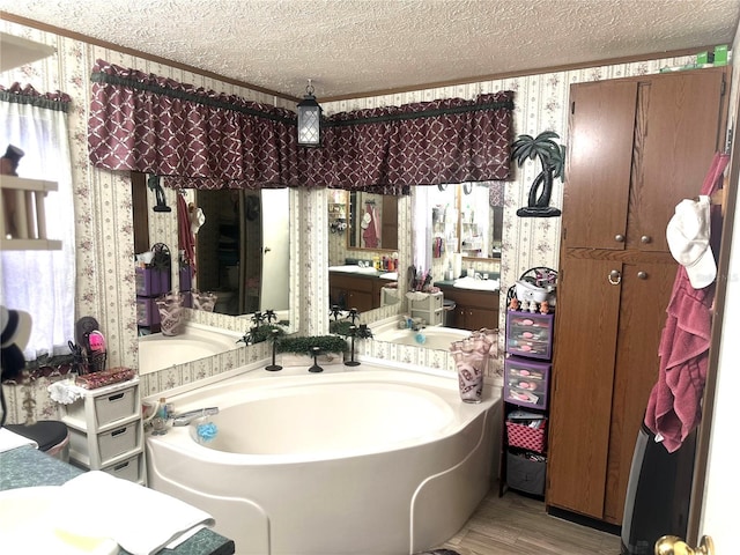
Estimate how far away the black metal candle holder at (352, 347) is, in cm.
362.1
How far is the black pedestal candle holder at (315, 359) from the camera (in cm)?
349.9
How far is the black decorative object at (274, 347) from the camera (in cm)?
352.9
